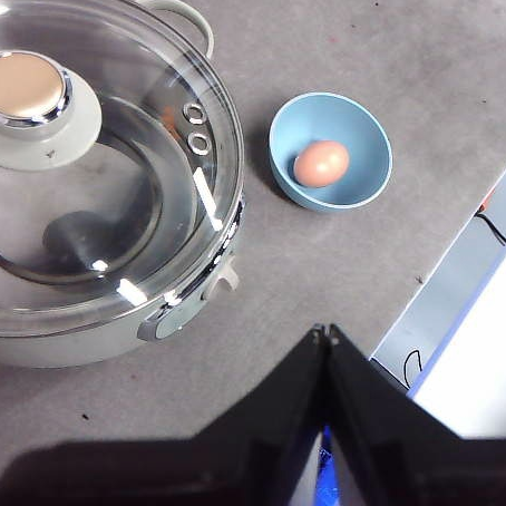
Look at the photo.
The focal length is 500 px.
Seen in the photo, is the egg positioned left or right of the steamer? Right
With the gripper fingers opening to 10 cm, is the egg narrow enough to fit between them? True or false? True
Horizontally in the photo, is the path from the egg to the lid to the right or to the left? Left
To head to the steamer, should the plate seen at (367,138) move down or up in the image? Down
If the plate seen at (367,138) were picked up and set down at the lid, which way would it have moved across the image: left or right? Left
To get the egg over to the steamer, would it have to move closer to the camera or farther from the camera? Closer
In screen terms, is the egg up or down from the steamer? Up
